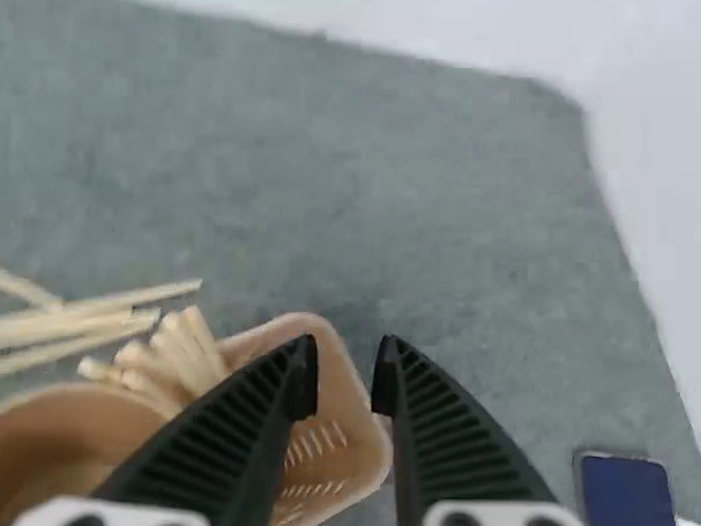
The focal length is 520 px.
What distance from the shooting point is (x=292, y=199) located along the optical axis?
0.441 meters

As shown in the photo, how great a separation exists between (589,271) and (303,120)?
0.323 meters

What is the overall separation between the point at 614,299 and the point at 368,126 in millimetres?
301

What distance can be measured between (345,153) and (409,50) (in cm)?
16.4

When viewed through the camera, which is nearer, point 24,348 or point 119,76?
point 24,348

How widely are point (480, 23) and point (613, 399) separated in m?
0.389

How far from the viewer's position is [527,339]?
1.508 ft

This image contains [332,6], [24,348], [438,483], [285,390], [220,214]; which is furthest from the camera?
[332,6]

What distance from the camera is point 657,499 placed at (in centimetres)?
42.1

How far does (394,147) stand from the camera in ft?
1.685

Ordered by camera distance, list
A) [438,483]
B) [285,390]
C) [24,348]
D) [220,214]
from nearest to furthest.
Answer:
[438,483]
[285,390]
[24,348]
[220,214]

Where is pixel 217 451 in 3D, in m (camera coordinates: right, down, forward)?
(-0.023, 0.033, 0.091)

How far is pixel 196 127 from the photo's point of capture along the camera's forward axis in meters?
0.443

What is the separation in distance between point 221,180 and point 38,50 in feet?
0.607

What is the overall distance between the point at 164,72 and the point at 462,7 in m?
0.294

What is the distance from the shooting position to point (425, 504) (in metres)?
0.080

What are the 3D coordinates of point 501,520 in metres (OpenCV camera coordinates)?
(0.021, 0.036, 0.074)

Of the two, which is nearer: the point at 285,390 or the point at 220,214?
the point at 285,390

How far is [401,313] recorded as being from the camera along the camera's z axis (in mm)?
425

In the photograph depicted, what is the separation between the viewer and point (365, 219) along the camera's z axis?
1.503ft

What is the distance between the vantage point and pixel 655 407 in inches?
18.73

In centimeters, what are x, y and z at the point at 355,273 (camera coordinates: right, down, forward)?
(0.4, 0.9, 42.7)

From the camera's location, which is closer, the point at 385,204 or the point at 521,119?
the point at 385,204
